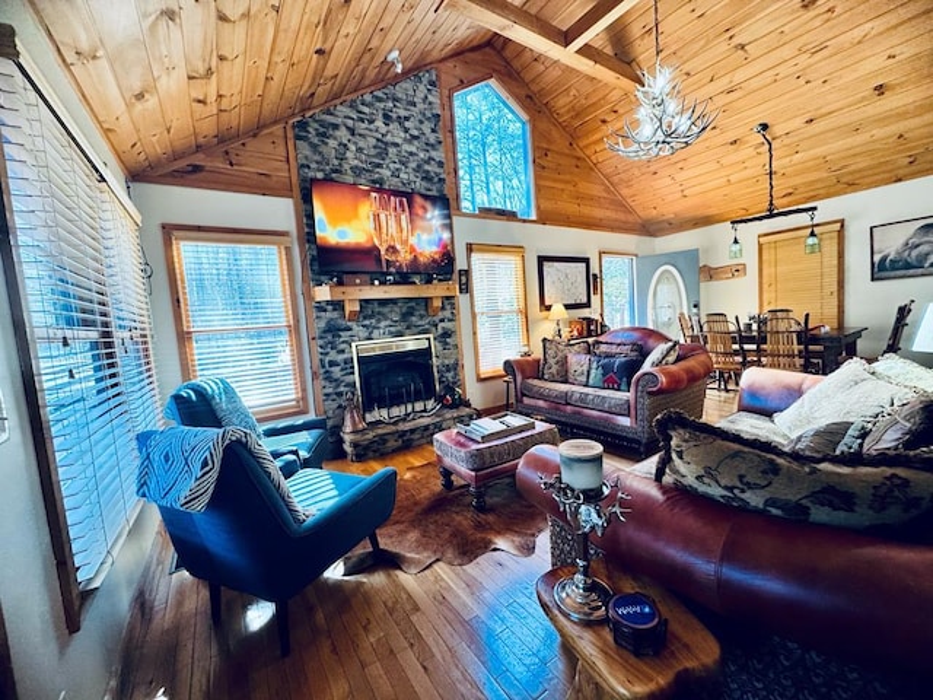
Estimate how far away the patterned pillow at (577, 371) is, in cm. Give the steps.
Edge pixels: (578, 353), (578, 385)
Real span ~ 35.6 cm
Apparent span = 385 - 353 = 32 px
Focal length ~ 380 px
Distance from the camera = focal length * real span / apparent span = 380 * 35.6 / 32 = 422.8 cm
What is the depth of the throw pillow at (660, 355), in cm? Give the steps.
Edge pixels: (641, 369), (678, 343)
Real span ~ 42.3 cm
Apparent span = sqrt((678 - 641)**2 + (369 - 343)**2) = 45 px
Distance from the camera = focal length * real span / apparent span = 380 * 42.3 / 45 = 357.2 cm
